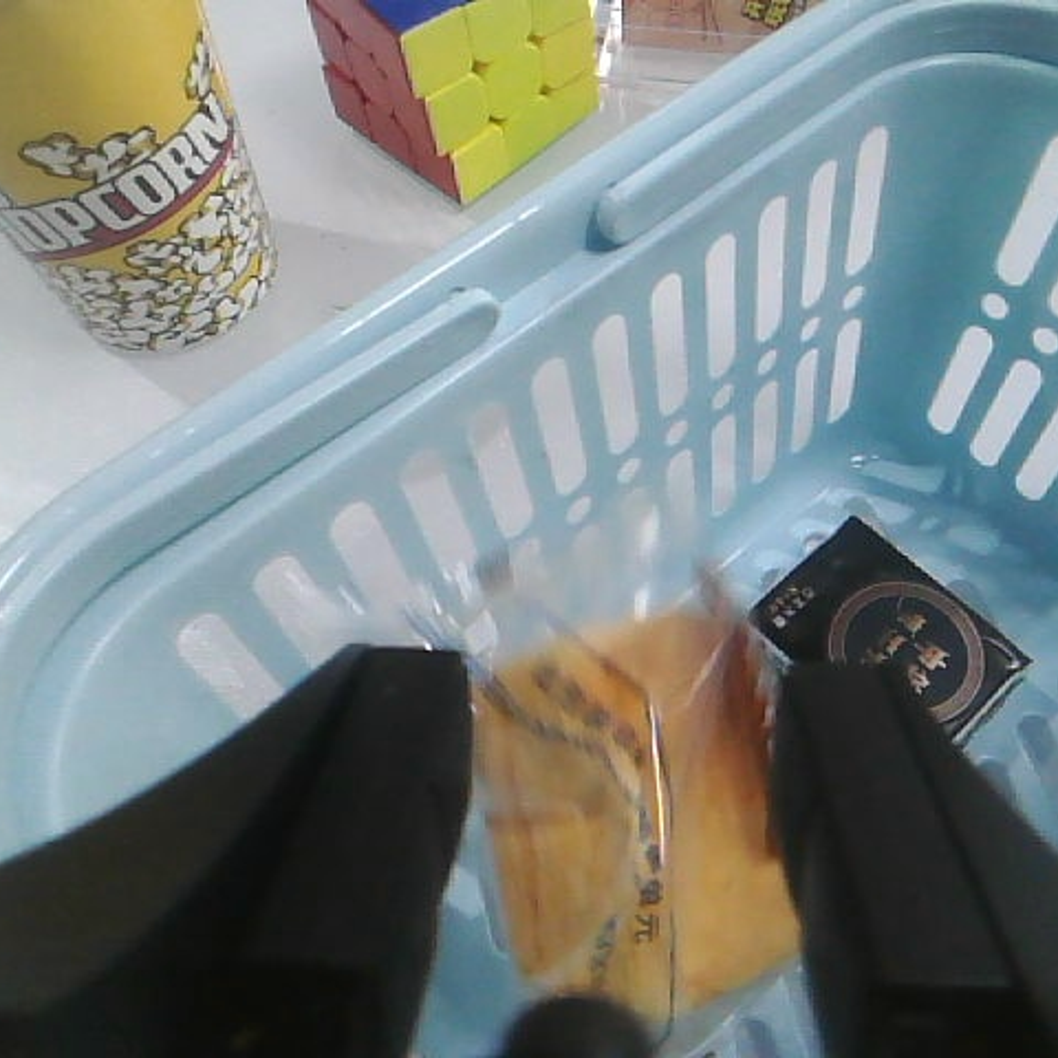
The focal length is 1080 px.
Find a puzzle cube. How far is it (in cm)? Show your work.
Position in the image: (461, 89)
Edge pixels: (333, 101), (596, 101)
Apparent size = 596 - 333 = 263 px
Actual size ≈ 11.9 cm
Distance from the camera = focal length * actual size / apparent size = 1080 * 11.9 / 263 = 48.9 cm
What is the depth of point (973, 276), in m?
0.334
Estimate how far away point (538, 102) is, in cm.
48.2
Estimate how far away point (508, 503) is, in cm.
27.8
